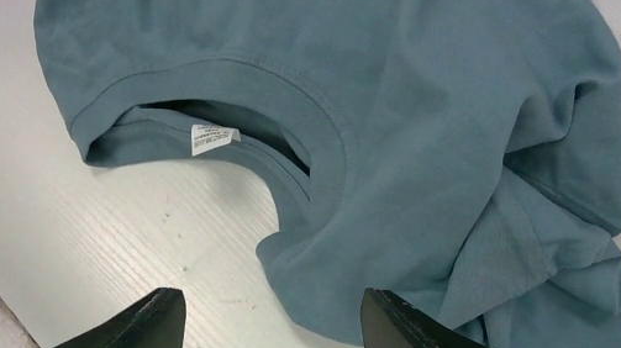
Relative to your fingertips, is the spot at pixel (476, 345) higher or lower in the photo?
The spot at pixel (476, 345) is lower in the photo.

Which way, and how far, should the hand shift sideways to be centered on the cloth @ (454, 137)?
Something like 73 millimetres to the right.

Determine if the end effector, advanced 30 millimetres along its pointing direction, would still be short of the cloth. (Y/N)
Y

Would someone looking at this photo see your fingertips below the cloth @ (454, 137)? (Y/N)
Y.

